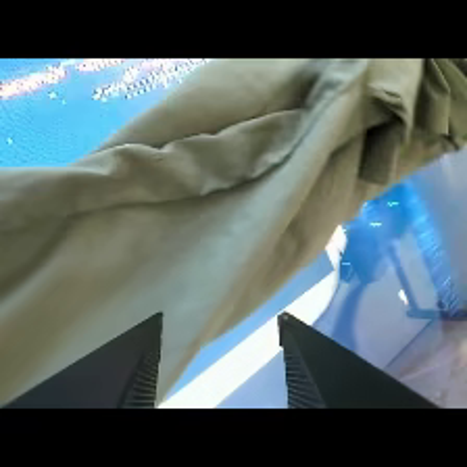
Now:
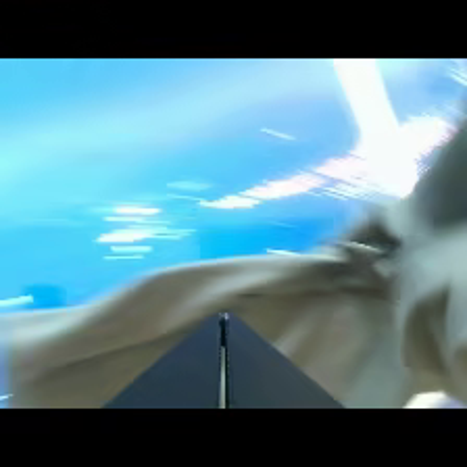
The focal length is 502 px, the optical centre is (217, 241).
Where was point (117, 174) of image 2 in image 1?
out of view
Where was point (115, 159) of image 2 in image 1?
out of view
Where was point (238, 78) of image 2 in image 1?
out of view
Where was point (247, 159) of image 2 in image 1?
out of view
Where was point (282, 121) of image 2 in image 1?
out of view
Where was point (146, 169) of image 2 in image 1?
out of view
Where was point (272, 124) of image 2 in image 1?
out of view
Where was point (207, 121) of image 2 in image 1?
out of view
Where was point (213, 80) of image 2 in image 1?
out of view
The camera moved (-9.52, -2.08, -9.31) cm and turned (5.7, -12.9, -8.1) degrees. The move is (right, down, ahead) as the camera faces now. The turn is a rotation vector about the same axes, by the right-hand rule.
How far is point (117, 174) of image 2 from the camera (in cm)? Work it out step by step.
Same point in image 1: out of view, so can't triangulate
Estimated depth ≈ 33.0 cm
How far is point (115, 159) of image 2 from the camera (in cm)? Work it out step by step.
Same point in image 1: out of view, so can't triangulate
Estimated depth ≈ 33.0 cm
